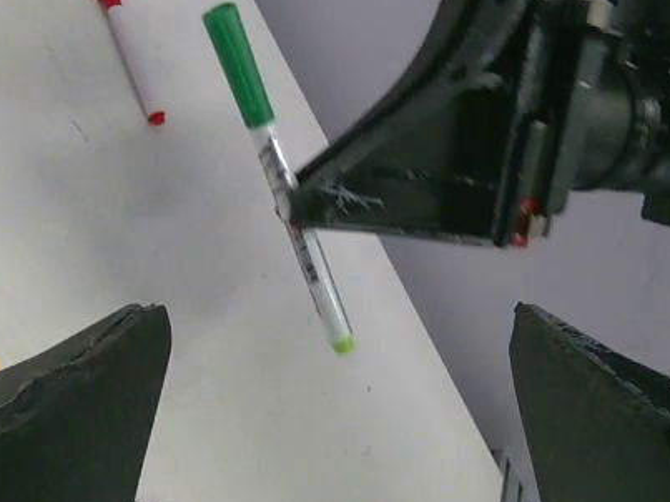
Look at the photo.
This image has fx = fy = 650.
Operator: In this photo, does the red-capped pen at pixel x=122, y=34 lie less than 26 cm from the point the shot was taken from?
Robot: no
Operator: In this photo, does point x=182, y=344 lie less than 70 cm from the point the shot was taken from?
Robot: yes
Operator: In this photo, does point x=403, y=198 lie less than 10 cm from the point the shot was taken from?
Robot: no
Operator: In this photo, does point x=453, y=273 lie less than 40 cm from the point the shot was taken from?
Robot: no
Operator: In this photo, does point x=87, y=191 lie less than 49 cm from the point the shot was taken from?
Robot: yes
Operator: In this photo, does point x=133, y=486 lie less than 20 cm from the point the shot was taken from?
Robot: yes
